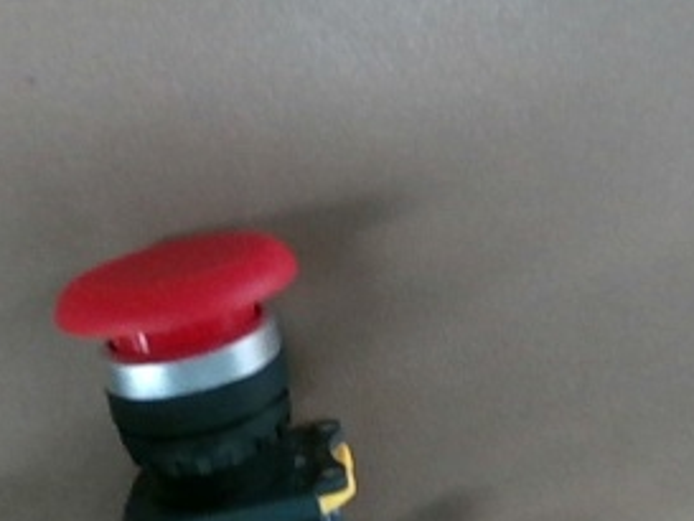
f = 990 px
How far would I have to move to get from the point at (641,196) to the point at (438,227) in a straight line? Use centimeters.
3.8 cm
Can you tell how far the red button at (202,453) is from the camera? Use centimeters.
15.8 cm
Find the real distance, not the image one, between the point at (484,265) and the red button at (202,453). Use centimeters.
6.1 cm
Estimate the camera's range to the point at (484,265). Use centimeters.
18.1 cm
